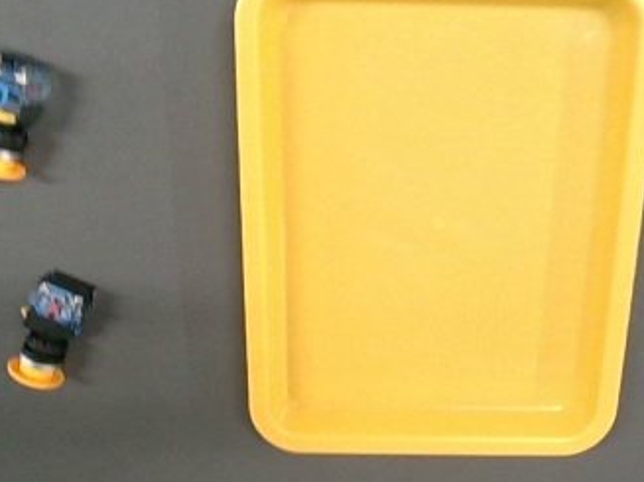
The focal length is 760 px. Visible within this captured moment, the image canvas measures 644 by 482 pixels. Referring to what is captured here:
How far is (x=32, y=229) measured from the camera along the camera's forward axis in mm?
556

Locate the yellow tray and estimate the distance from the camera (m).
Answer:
[446,207], 0.529 m

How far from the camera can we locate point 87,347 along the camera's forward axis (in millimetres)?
574

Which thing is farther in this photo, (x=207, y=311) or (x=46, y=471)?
(x=46, y=471)

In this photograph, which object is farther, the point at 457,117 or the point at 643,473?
the point at 643,473

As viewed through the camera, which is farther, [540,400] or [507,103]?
[540,400]

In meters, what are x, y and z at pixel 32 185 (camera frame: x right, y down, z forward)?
(-0.201, -0.037, 0.549)

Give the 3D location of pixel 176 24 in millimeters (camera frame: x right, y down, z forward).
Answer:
(-94, -140, 518)

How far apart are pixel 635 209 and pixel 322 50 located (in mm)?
232

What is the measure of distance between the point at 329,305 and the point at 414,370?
0.080 m

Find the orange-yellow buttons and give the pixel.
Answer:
(2,115)

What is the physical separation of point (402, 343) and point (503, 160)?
149 millimetres

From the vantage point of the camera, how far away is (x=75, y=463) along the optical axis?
597 millimetres

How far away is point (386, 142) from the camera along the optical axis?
52.2 cm

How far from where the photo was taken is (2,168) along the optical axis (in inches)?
20.47

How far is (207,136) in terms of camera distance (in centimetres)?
53.3

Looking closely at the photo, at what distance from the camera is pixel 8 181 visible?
54.9 cm

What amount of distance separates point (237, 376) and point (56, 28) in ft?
0.883

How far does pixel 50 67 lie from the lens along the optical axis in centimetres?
53.0
